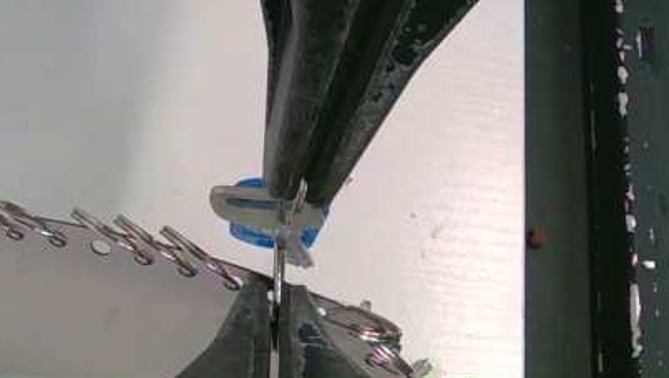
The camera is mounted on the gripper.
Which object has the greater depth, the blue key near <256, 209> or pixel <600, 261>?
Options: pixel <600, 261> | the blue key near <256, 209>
pixel <600, 261>
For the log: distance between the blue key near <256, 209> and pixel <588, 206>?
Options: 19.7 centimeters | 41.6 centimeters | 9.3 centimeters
19.7 centimeters
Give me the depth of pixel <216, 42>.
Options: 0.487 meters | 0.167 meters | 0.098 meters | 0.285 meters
0.285 meters
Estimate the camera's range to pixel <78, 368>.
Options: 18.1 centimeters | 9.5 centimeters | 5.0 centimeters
18.1 centimeters
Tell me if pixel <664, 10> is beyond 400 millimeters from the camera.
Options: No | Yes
No
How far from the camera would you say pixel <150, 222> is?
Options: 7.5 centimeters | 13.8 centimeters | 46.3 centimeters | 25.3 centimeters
25.3 centimeters
